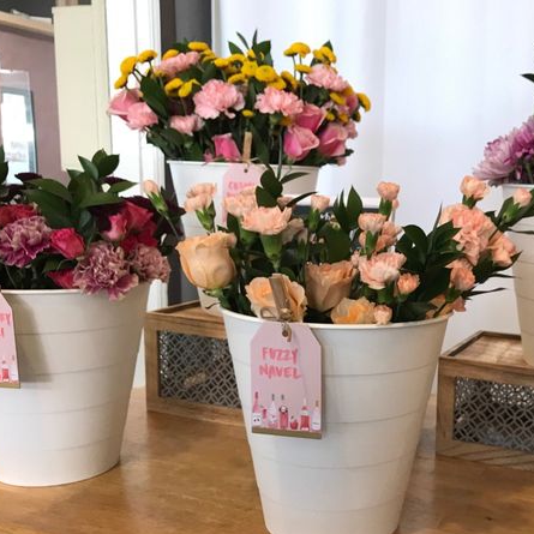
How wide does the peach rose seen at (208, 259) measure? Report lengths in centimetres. 5.8cm
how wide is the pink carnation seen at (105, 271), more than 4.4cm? yes
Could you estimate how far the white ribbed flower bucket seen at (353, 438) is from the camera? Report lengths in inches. 46.3in
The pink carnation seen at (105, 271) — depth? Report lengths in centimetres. 128.9cm
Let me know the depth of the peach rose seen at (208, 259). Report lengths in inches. 44.5in
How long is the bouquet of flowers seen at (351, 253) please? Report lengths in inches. 13.4in
